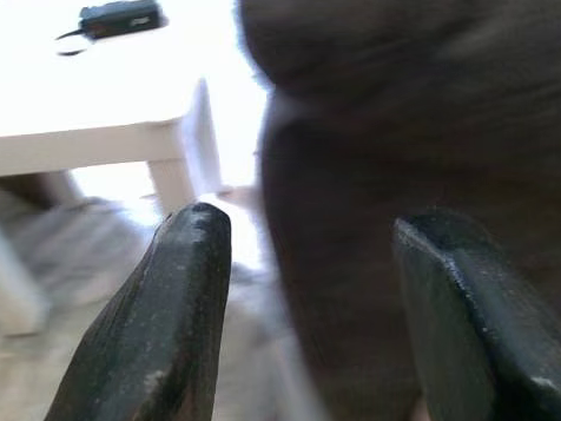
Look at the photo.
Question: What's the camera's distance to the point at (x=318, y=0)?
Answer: 138 millimeters.

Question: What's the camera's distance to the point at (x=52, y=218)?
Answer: 892 millimeters.

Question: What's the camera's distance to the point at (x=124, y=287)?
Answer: 70 millimeters.

